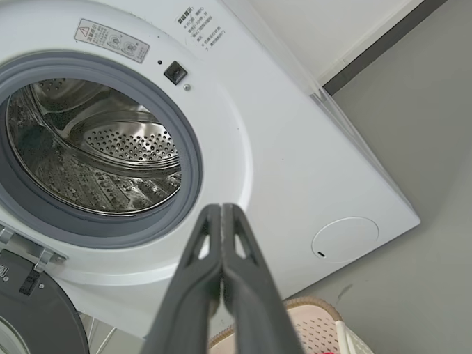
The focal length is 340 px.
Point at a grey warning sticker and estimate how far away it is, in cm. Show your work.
Pixel: (96, 33)
Edge pixels: (78, 28), (146, 52)
Size in pixels = √((146 − 78)² + (52 − 28)²) = 72 px
True size ≈ 8.0 cm
Depth = focal length × true size / size in pixels = 340 × 8.0 / 72 = 37.8 cm
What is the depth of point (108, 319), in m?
0.723
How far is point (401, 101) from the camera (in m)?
0.803
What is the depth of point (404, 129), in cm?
74.9
